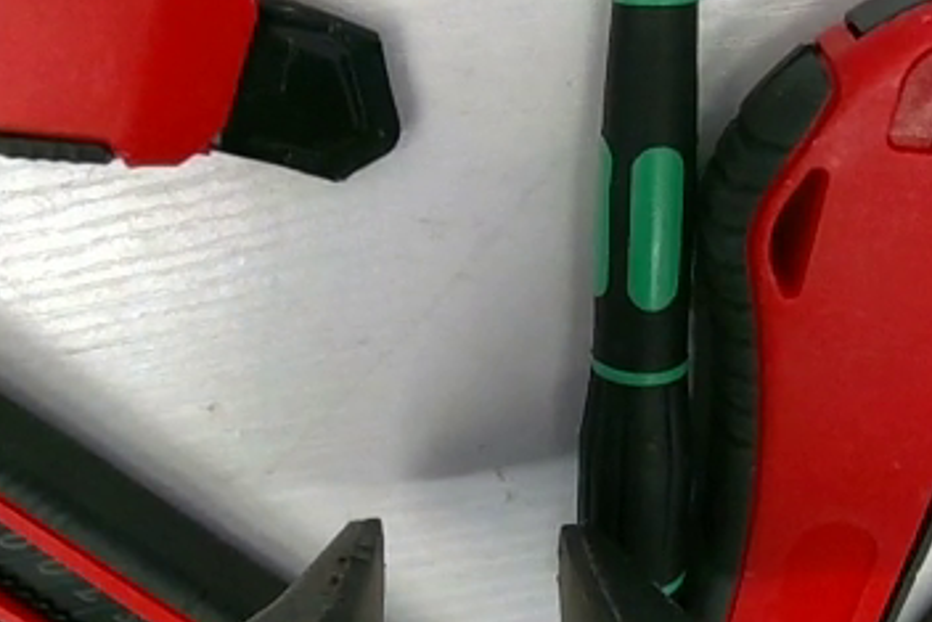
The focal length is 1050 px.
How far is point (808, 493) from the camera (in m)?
0.139
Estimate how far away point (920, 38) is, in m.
0.110
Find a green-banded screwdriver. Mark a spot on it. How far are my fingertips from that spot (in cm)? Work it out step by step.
Where the fingertips would meet: pixel (470, 552), depth ~ 14.9 cm
Green-banded screwdriver: pixel (647, 223), depth ~ 12.7 cm
Forward = object depth - fingertip depth = 12.7 - 14.9 = -2.2 cm
Right of the fingertips ~ 2.2 cm
Down from the fingertips ~ -4.3 cm
Distance = sqrt(forward**2 + right**2 + down**2) = sqrt((-2.2)**2 + 2.2**2 + (-4.3)**2) = 5.3 cm
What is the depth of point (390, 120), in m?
0.128
